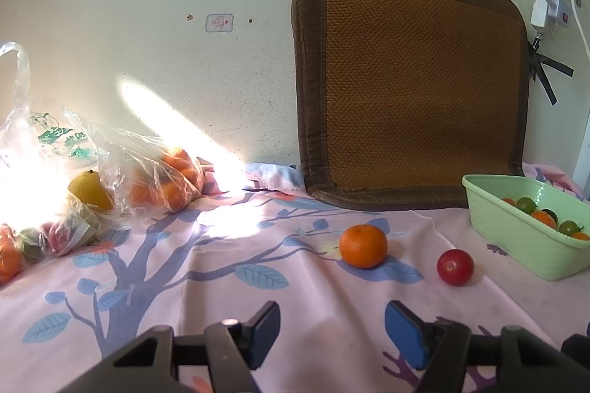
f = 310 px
how far apart the red tomato at column 454, row 265 and the orange at column 363, row 244
Reply in plain English.
=> Looks like 0.071m.
Let me check the distance from the brown woven cushion at column 412, row 66 to the light green basket at column 554, row 256. Reply in plain English.
=> Around 0.296m.
How wide is the orange at column 363, row 244 where the fingers would close on it? Reply in plain English.
=> I'd estimate 0.037m.
